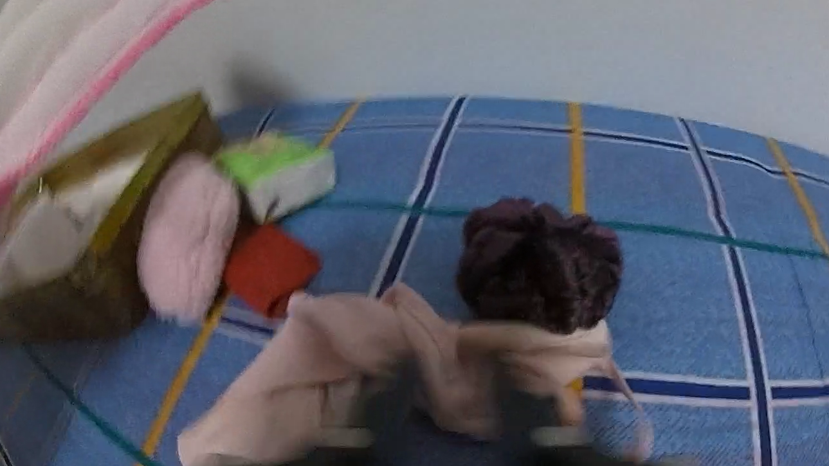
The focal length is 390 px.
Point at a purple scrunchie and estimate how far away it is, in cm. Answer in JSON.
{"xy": [531, 263], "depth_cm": 13.1}
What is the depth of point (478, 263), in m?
0.14
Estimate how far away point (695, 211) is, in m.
0.17
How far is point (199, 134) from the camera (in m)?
0.23
